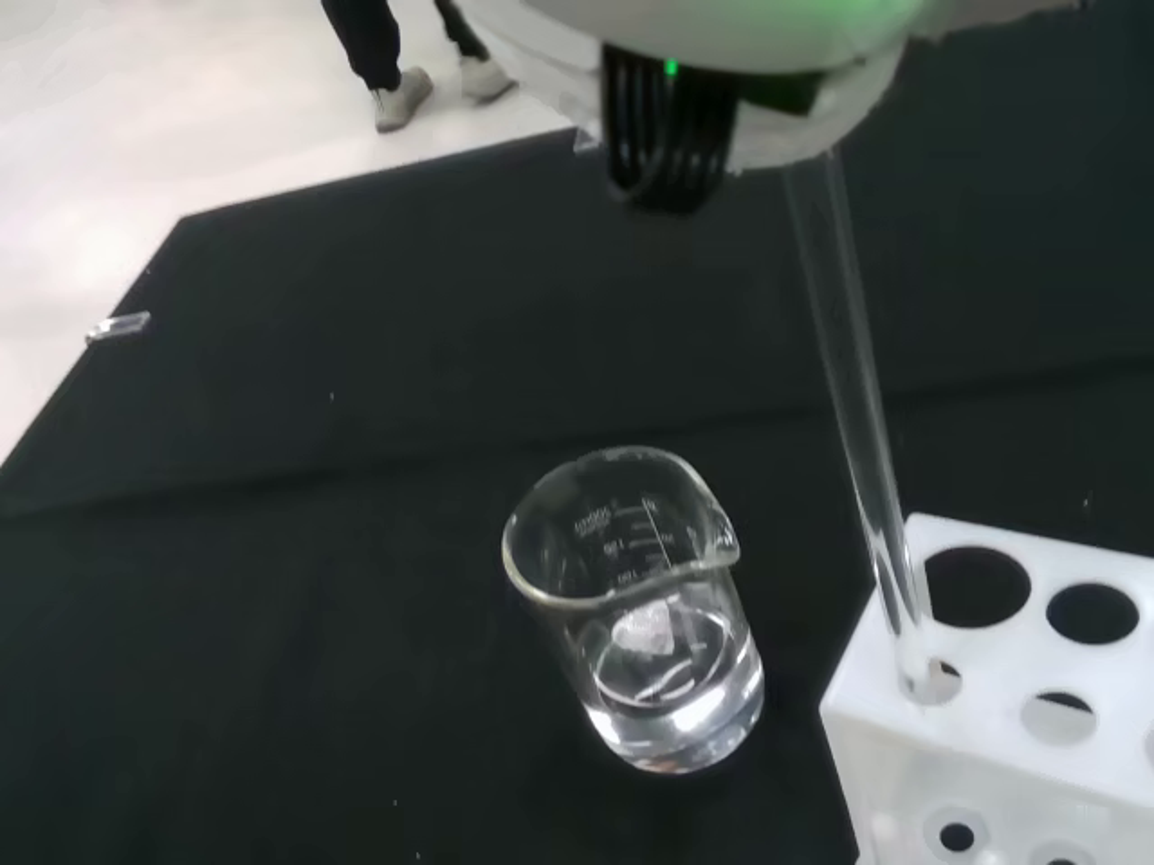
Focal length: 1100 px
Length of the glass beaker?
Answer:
About 113mm.
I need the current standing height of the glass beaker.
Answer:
About 98mm.
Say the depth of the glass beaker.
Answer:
About 395mm.
